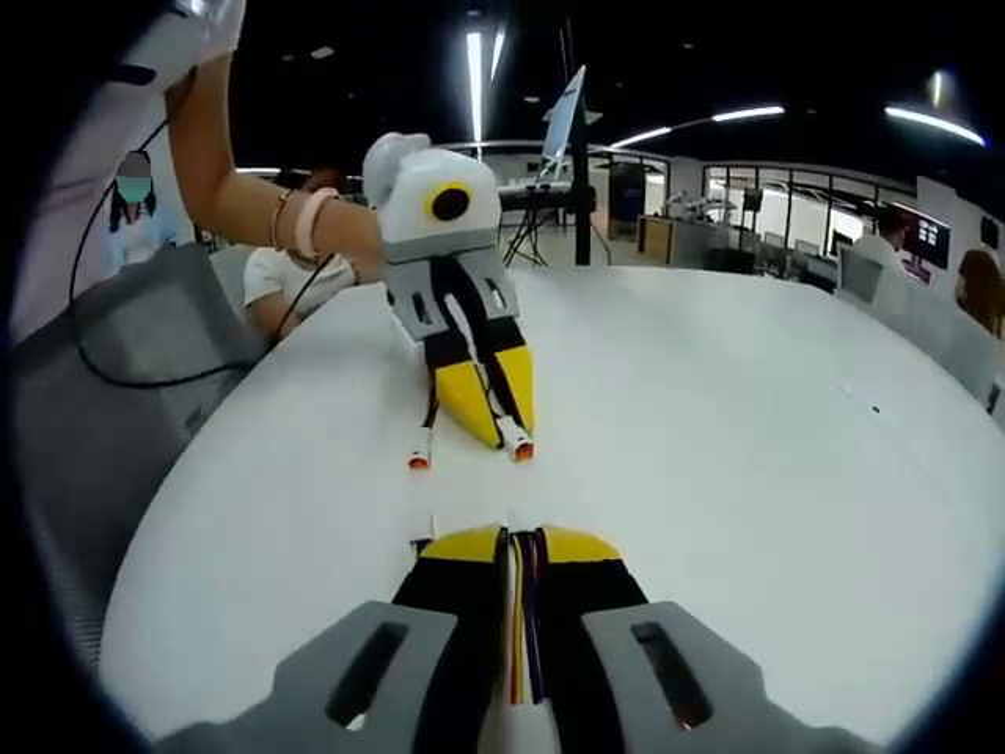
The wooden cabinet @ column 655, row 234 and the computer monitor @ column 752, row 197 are 170.6 centimetres apart.
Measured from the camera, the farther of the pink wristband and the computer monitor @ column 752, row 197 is the computer monitor.
